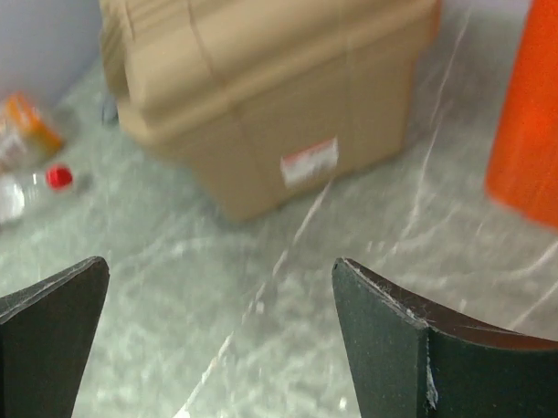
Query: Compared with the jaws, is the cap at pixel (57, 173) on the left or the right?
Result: left
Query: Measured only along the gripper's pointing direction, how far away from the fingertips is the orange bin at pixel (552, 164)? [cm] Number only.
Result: 12.7
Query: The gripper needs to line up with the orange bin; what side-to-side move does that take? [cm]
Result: 23.1 right
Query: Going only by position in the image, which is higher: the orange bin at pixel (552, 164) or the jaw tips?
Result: the orange bin at pixel (552, 164)
